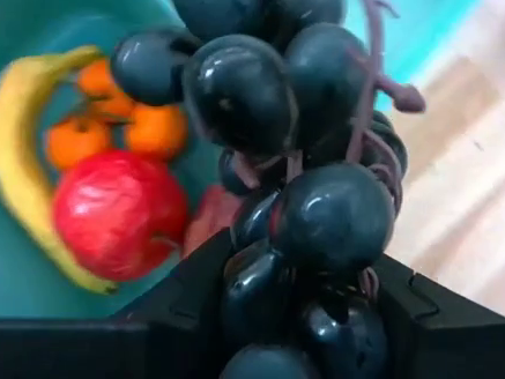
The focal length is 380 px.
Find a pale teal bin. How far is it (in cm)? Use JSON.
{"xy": [14, 9], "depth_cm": 24.6}
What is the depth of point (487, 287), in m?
0.271
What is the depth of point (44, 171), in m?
0.263
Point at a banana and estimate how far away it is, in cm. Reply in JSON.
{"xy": [31, 76], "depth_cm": 25.3}
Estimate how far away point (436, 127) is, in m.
0.273
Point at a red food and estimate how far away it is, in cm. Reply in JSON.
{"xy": [119, 198], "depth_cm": 20.5}
